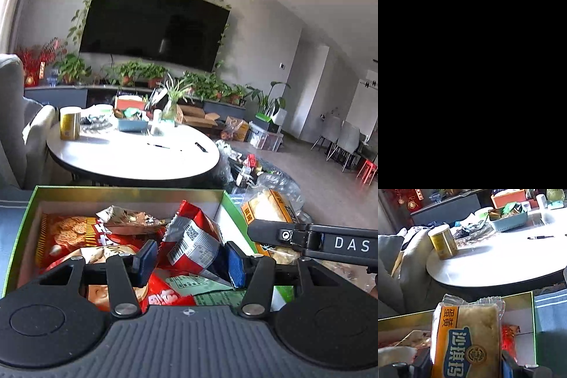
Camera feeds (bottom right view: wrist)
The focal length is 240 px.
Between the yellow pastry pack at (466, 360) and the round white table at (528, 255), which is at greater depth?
The round white table.

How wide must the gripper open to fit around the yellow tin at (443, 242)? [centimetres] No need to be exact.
Close to 8 centimetres.

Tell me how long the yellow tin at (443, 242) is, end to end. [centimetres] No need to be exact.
Maybe 12 centimetres.

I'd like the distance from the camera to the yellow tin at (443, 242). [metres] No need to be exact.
I'd estimate 0.87 metres.

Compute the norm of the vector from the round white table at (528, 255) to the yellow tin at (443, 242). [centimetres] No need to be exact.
It's about 32 centimetres.

